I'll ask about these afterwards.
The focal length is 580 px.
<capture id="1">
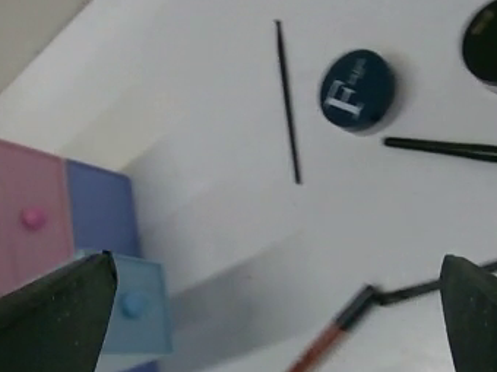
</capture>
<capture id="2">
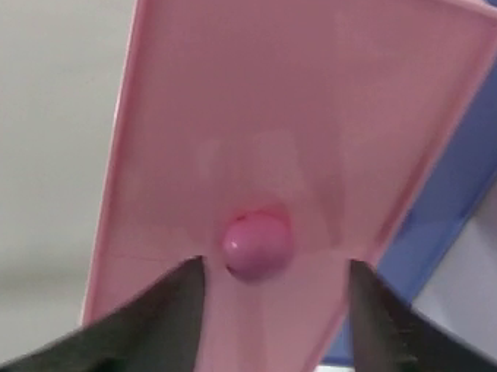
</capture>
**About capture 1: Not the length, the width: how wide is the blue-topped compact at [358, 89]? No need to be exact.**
Side to side, the width of the blue-topped compact at [358, 89] is about 6 cm.

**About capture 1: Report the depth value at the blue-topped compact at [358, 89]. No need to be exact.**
The distance between the camera and the blue-topped compact at [358, 89] comes out to 44 cm.

